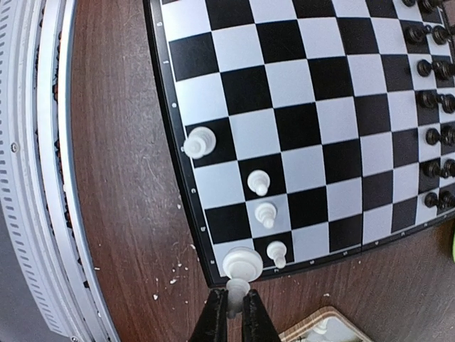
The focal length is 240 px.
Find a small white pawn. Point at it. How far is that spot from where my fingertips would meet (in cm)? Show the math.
Where the fingertips would meet: pixel (234, 298), depth ≈ 9.2 cm
Small white pawn: pixel (277, 249), depth ≈ 18.0 cm
Ahead = object depth − fingertip depth = 18.0 − 9.2 = 8.8 cm
Right of the fingertips ≈ 3.5 cm
Down from the fingertips ≈ 0.8 cm
Total distance = √(ahead² + right² + down²) = √(8.8² + 3.5² + 0.8²) = 9.5 cm
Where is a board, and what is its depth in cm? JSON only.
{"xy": [303, 87], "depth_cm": 15.8}
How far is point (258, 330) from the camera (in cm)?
6.2
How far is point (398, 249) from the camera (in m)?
0.206
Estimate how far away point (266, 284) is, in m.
0.213
